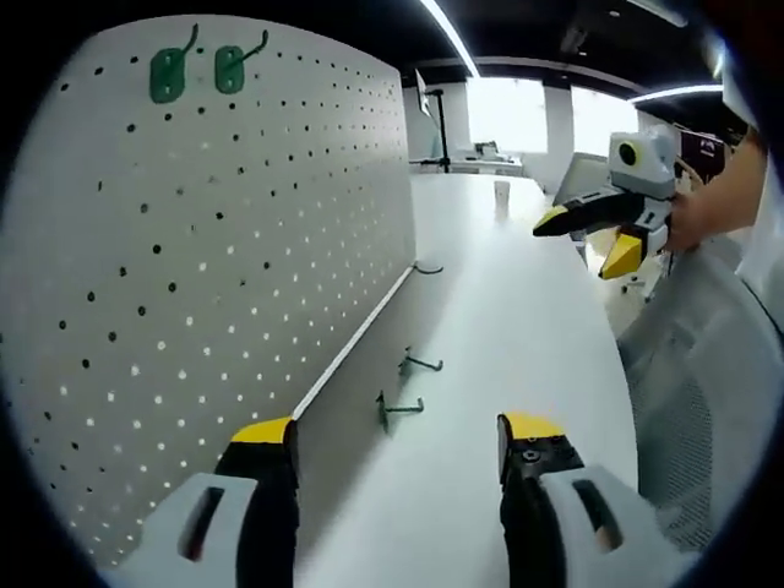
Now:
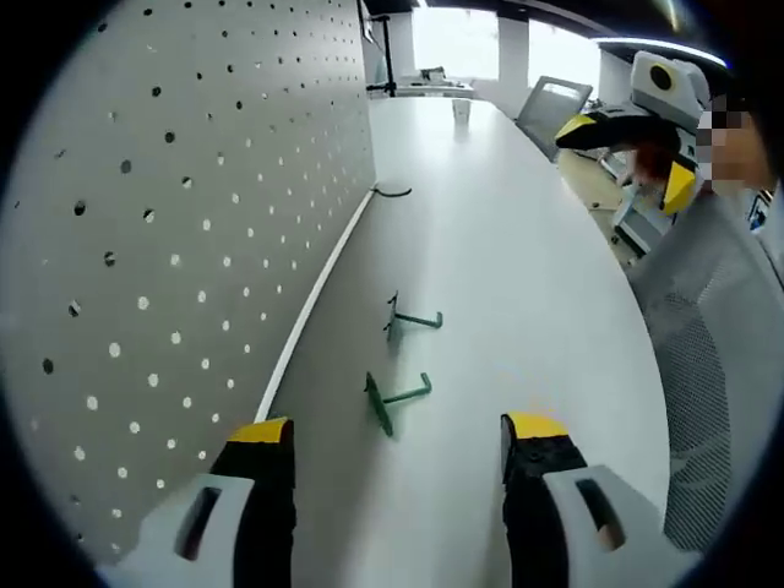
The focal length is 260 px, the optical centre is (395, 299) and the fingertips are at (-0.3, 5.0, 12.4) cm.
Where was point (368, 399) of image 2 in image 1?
[377, 409]
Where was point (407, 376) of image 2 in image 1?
[407, 402]
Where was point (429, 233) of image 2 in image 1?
[451, 301]
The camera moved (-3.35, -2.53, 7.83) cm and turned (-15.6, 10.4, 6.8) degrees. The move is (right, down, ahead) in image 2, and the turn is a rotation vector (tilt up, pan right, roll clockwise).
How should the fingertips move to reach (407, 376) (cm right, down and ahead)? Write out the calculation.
In image 1: (407, 402)
Lens distortion: too large to triangulate
Depth ≈ 18.2 cm
Right of the camera ≈ 0.9 cm
Down from the camera ≈ 5.6 cm
Offset = (right, down, depth) - fingertips = (0.9, 5.6, 18.2) - (-0.3, 5.0, 12.4) = (1.2, 0.6, 5.8) cm
Would closing now pinch that exact spot? no
